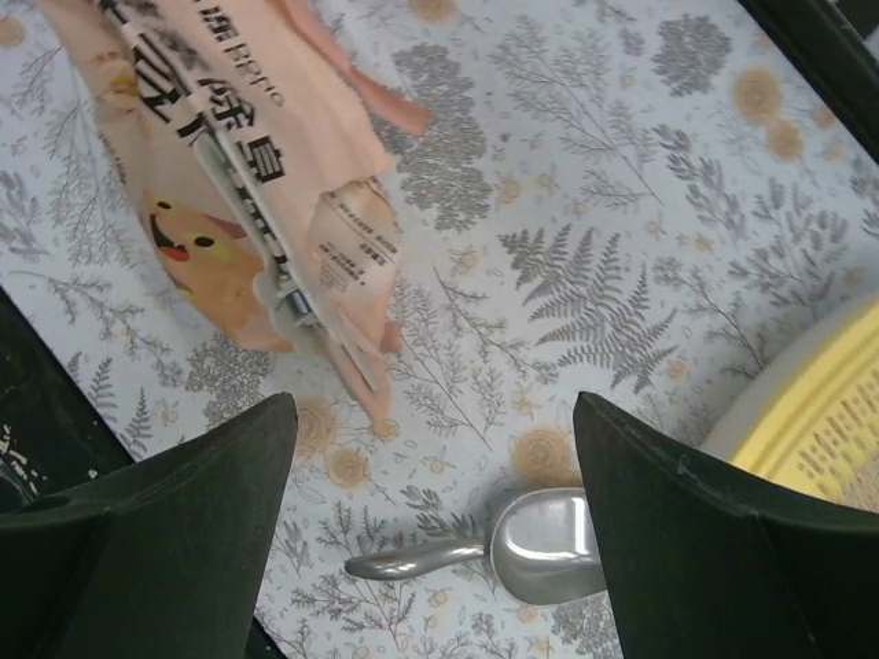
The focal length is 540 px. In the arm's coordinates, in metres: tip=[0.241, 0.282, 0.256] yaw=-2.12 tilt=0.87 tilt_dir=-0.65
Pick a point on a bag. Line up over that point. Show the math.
Bag: pixel (245, 151)
Spot straight below the gripper: (401, 358)
Gap right in the picture ≈ -0.072 m
Gap up in the picture ≈ 0.097 m
Picture right, in the arm's axes = (cos(yaw), sin(yaw)) = (cos(-2.12), sin(-2.12)) = (-0.522, -0.853)
Picture up, in the arm's axes = (-sin(yaw), cos(yaw)) = (0.853, -0.522)
Move = gap right × picture right + gap up × picture up = -0.072 × (-0.522, -0.853) + 0.097 × (0.853, -0.522) = (0.120, 0.011) m
New position = tip + move = (0.241, 0.282) + (0.120, 0.011) = (0.361, 0.293) m
Distance to move = √(0.120² + 0.011²) = 0.121 m
Lined up to begin with (within 0.02 m)? 0.121 ≥ 0.02, so no
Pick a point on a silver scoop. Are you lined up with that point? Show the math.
Silver scoop: pixel (541, 548)
Spot straight below the gripper: (401, 358)
Gap right in the picture ≈ 0.105 m
Gap up in the picture ≈ -0.143 m
Picture right, in the arm's axes = (cos(yaw), sin(yaw)) = (cos(-2.12), sin(-2.12)) = (-0.522, -0.853)
Picture up, in the arm's axes = (-sin(yaw), cos(yaw)) = (0.853, -0.522)
Move = gap right × picture right + gap up × picture up = 0.105 × (-0.522, -0.853) + (-0.143) × (0.853, -0.522) = (-0.177, -0.015) m
New position = tip + move = (0.241, 0.282) + (-0.177, -0.015) = (0.064, 0.267) m
Distance to move = √((-0.177)² + (-0.015)²) = 0.178 m
Lined up (within 0.02 m)? 0.178 ≥ 0.02, so no
